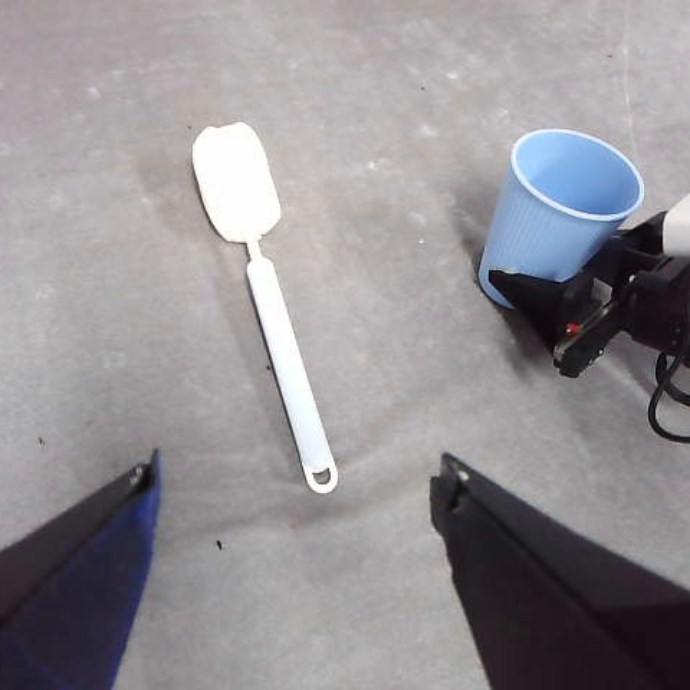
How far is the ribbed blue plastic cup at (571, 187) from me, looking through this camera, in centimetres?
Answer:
44.7 centimetres.
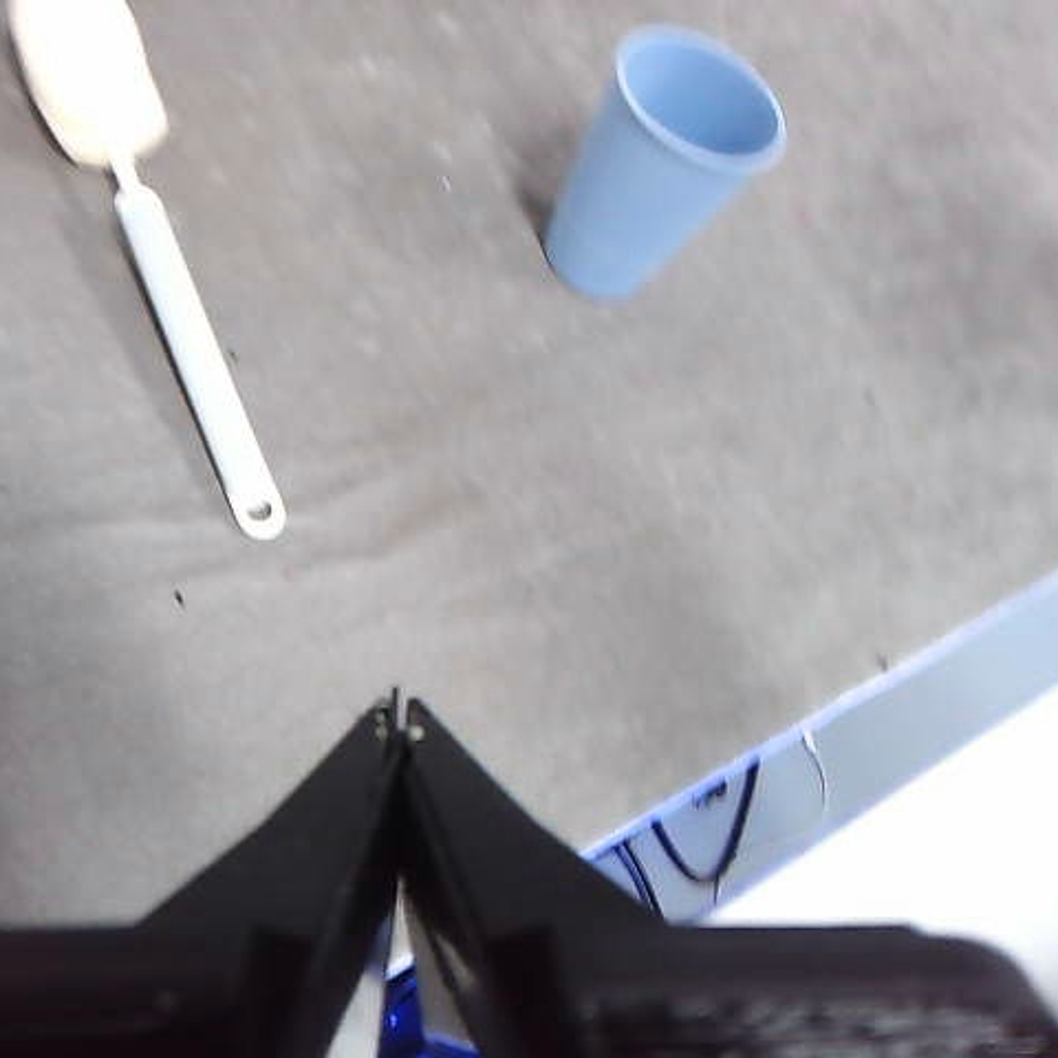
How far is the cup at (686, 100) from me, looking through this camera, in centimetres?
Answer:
48.3 centimetres.
